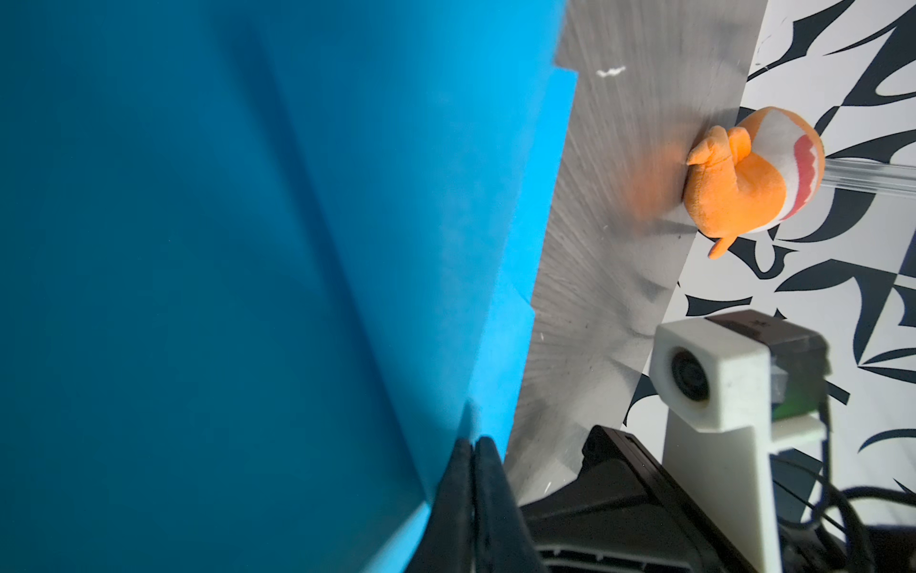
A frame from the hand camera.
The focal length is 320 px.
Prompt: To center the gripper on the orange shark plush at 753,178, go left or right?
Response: Confirmed: right.

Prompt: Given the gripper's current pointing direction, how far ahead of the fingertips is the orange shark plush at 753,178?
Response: Still 239 millimeters.

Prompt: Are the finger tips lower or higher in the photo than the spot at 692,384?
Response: In the photo, the finger tips appear lower than the spot at 692,384.

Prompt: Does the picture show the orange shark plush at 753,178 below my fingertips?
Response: No.

